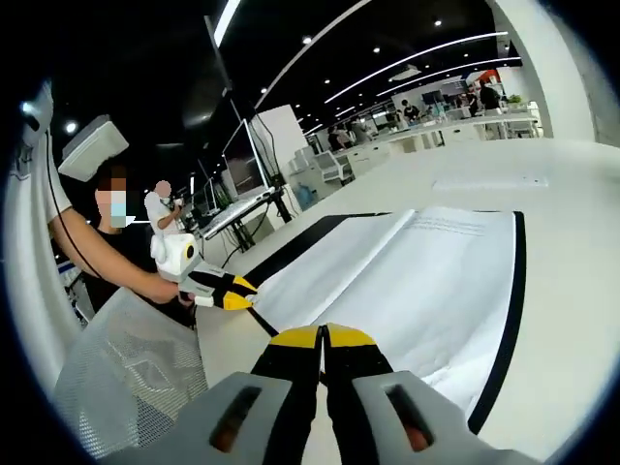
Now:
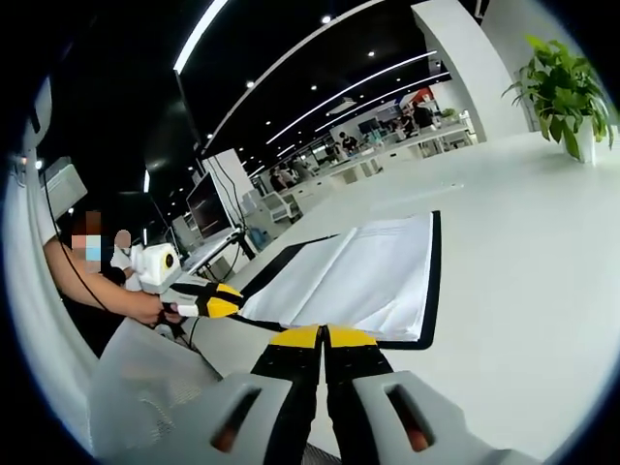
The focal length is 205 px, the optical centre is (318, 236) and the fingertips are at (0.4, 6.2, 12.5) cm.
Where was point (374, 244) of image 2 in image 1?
[438, 240]
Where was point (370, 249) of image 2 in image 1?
[432, 246]
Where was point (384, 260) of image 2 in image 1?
[451, 265]
